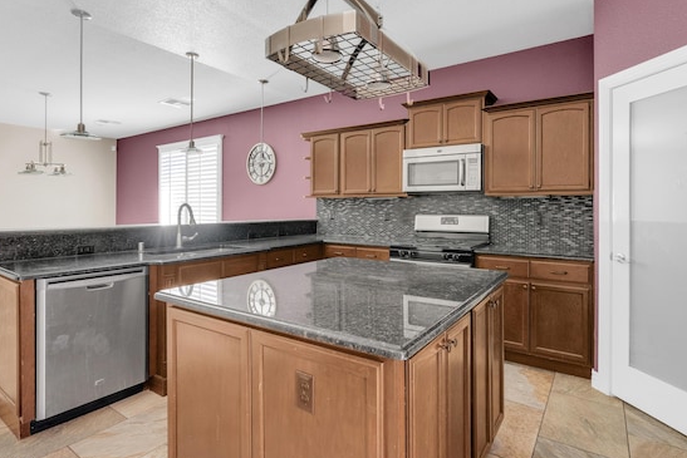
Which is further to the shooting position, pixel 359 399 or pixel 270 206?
pixel 270 206

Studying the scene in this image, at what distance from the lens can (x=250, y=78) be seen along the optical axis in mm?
4639

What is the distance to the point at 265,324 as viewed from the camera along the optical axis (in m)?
1.29

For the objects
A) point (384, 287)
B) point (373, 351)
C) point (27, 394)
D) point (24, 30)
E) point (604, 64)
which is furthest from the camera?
point (24, 30)

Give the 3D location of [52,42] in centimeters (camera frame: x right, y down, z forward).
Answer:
(-279, -179, 377)

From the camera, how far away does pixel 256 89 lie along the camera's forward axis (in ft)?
17.3

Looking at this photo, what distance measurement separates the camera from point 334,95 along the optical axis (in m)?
5.25

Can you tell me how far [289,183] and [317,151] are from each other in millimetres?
1017

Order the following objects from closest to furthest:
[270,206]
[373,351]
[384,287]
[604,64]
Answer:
[373,351]
[384,287]
[604,64]
[270,206]

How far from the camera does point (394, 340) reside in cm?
106

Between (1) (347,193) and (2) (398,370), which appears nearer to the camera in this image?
(2) (398,370)

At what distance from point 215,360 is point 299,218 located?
4.09 metres

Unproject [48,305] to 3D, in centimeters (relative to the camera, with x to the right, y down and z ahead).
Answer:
(-173, 45, 234)

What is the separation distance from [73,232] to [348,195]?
272 centimetres

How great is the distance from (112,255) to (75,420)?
1.19 meters

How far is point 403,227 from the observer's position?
462 cm

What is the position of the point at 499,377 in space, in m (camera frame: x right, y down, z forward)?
(0.82, 0.78, 2.10)

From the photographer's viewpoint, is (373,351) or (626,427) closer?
(373,351)

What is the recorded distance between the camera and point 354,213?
16.7 ft

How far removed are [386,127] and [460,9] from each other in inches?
58.1

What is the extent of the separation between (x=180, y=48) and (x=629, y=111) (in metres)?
3.78

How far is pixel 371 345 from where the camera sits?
3.48 feet

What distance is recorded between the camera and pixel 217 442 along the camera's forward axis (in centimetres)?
156
